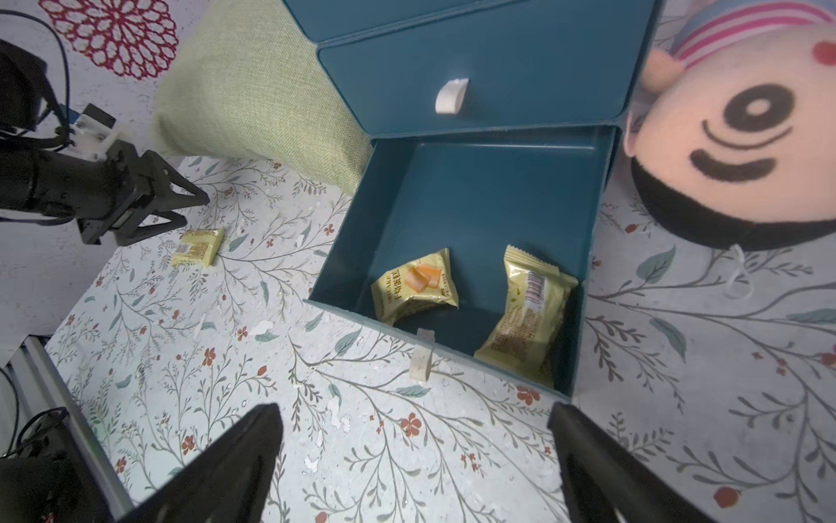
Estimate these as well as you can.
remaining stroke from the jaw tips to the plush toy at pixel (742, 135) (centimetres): 9.0
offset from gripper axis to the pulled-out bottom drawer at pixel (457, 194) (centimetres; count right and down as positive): [3.9, -1.1]
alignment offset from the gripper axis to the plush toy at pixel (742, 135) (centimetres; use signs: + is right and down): [15.8, -7.3]
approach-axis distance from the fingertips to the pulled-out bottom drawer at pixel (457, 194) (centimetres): 21.7
